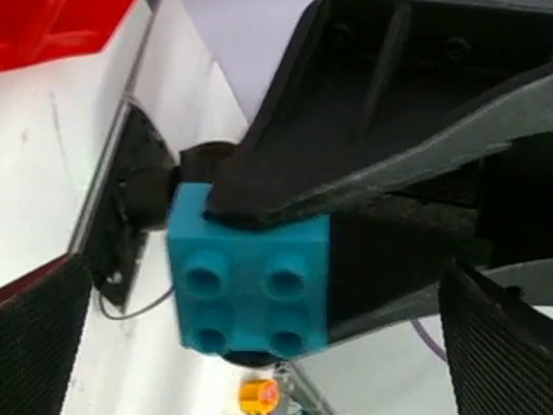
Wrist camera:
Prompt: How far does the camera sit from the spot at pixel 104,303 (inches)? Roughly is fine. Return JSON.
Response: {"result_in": 25}

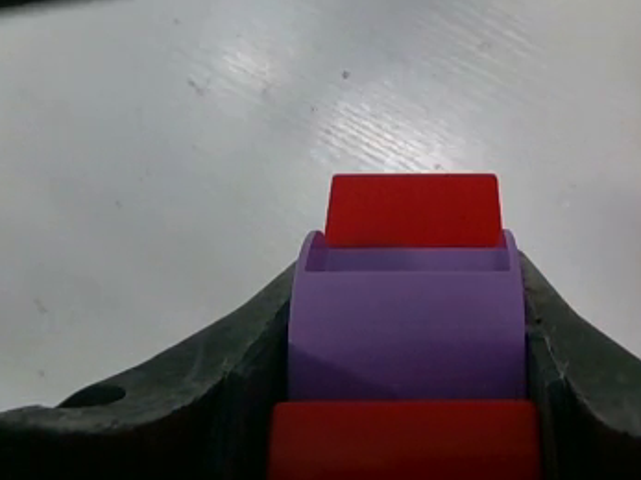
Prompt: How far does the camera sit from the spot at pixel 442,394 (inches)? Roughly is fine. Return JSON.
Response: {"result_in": 4}

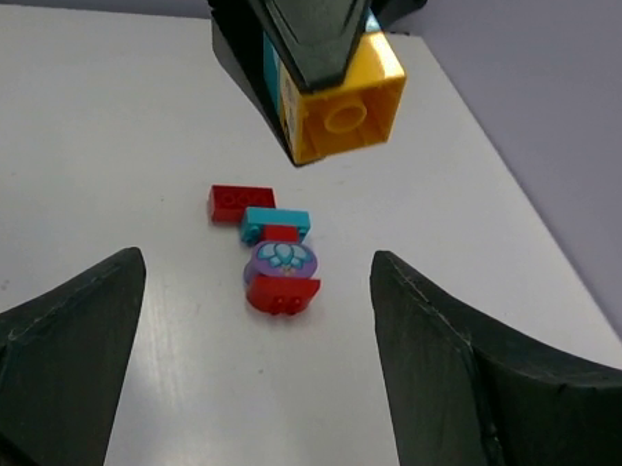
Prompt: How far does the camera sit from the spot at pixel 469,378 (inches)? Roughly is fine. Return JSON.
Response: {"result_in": 3}

